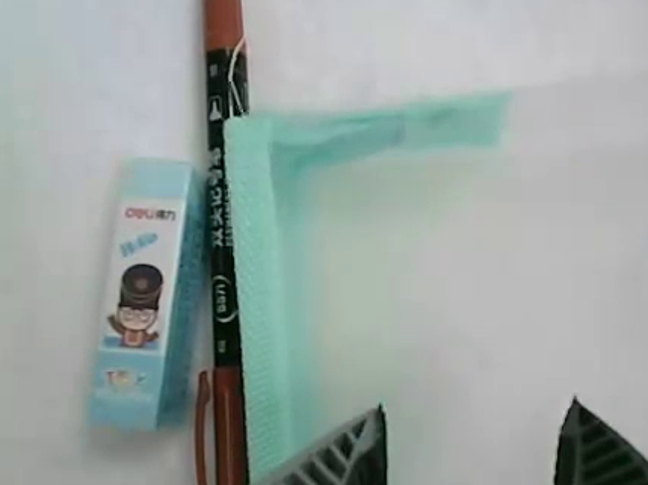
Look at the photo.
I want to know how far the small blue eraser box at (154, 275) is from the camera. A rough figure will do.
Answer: About 16 centimeters from the camera.
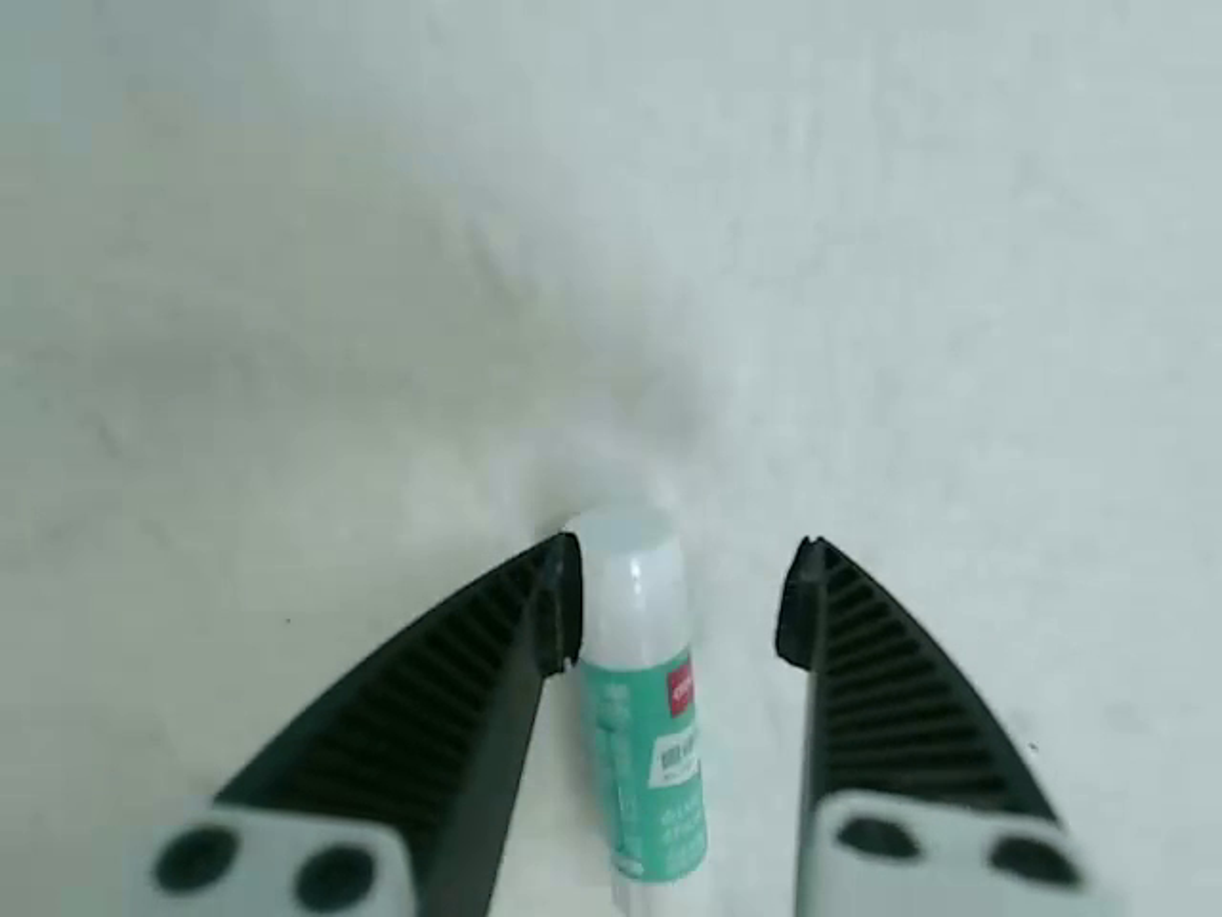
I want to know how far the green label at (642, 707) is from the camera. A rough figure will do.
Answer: About 15 centimeters from the camera.
